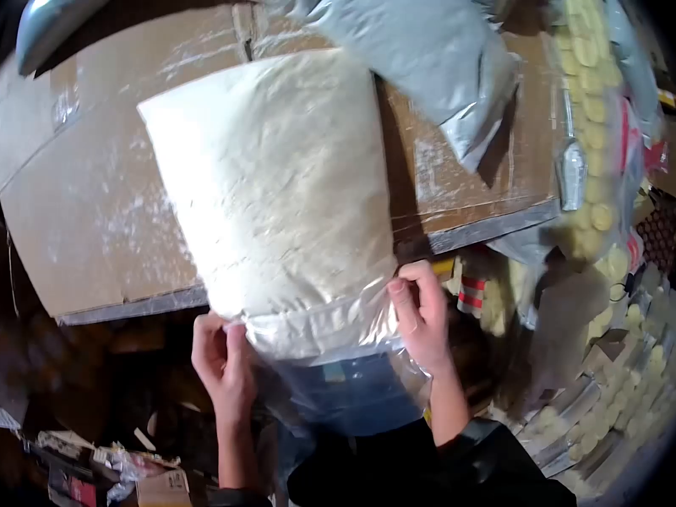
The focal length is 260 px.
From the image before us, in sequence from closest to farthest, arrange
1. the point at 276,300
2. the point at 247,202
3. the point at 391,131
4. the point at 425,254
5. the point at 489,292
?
1. the point at 247,202
2. the point at 276,300
3. the point at 391,131
4. the point at 425,254
5. the point at 489,292

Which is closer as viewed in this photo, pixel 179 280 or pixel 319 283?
pixel 319 283

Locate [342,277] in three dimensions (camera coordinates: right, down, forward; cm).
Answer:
(0.4, 2.0, 21.9)

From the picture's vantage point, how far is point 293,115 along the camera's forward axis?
0.17 meters

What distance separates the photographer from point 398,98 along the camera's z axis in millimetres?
231

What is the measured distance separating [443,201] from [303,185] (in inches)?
7.36

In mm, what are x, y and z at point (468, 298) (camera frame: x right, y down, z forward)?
(543, 185, 978)

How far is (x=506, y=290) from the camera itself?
2.468 feet

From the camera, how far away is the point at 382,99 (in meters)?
0.23

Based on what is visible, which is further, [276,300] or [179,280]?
[179,280]

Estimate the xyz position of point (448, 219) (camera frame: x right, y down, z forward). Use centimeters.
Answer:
(14.0, -4.2, 30.8)

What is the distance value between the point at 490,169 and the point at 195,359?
42.2 cm

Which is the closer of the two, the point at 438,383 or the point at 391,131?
the point at 391,131

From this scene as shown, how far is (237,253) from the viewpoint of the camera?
7.24 inches

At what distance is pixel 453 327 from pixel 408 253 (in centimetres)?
91.7

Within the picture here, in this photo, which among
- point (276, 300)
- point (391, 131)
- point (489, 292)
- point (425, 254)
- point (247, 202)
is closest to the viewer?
point (247, 202)

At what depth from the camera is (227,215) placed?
174 millimetres

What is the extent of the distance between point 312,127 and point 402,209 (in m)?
0.15

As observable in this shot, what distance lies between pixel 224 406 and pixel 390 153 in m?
0.32

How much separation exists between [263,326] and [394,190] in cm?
19.5

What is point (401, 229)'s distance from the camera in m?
0.30

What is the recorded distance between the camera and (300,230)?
19.4 centimetres

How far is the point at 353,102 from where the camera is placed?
0.20 metres
